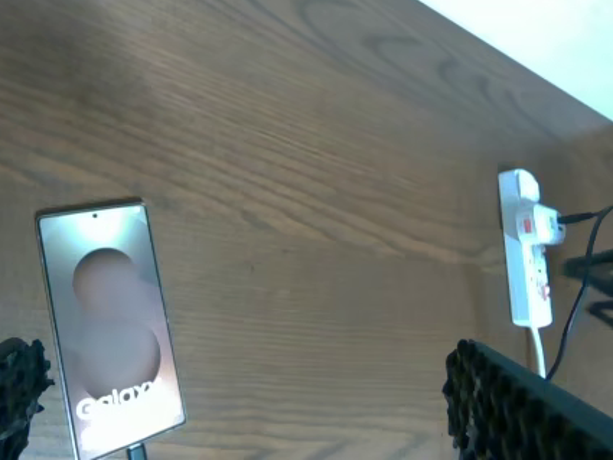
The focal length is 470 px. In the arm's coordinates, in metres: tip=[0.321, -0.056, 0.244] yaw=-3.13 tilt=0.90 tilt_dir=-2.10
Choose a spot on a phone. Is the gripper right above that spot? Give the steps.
Phone: at (120, 382)
Spot straight below the gripper: (29, 342)
Gap right in the picture ≈ 0.060 m
Gap up in the picture ≈ -0.026 m
Picture right, in the arm's axes = (cos(yaw), sin(yaw)) = (cos(-3.13), sin(-3.13)) = (-1.000, -0.012)
Picture up, in the arm's axes = (-sin(yaw), cos(yaw)) = (0.012, -1.000)
Move = gap right × picture right + gap up × picture up = 0.060 × (-1.000, -0.012) + (-0.026) × (0.012, -1.000) = (-0.060, 0.025) m
Target = tip + move = (0.321, -0.056) + (-0.060, 0.025) = (0.261, -0.031) m
Distance to move = √((-0.060)² + 0.025²) = 0.065 m
Lined up (within 0.02 m)? 0.065 ≥ 0.02, so no
